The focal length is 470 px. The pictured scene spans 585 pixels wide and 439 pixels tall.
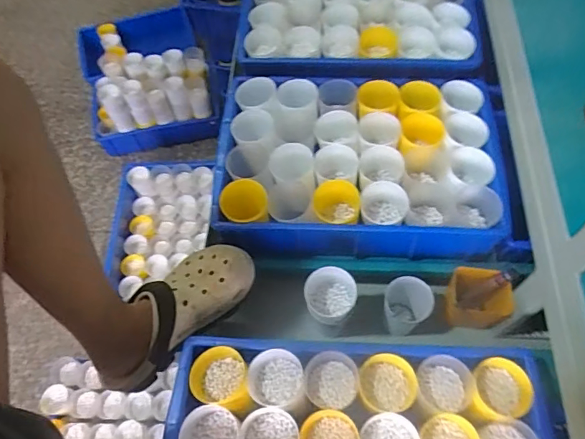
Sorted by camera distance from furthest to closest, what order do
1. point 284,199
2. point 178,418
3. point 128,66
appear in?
point 128,66 → point 284,199 → point 178,418

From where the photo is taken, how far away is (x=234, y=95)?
0.73 metres

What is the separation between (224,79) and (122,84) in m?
0.31

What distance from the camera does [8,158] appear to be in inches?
14.73

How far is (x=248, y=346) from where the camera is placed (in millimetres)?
541

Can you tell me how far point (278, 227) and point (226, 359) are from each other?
176 mm

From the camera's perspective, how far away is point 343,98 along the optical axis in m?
0.73

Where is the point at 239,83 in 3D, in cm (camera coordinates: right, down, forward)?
(-8.3, -21.2, 73.2)

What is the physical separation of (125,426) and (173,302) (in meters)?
0.59

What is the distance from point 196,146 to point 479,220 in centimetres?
106.9

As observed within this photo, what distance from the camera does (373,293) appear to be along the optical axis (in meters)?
0.72

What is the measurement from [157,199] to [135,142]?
0.889ft

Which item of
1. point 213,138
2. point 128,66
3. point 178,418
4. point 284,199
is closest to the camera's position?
point 178,418

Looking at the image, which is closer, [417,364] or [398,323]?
[417,364]

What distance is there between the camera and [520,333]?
68.1 cm

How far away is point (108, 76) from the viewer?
1429mm

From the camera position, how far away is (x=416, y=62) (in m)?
0.76

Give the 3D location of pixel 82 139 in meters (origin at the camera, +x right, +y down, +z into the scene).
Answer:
(-0.687, -0.262, 1.556)

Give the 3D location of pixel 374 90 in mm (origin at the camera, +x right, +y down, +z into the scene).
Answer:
(127, -200, 716)

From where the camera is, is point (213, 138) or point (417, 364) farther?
point (213, 138)

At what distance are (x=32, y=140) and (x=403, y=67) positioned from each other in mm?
563

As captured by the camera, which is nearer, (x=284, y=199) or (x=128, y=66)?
(x=284, y=199)

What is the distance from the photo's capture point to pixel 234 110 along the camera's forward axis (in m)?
0.71
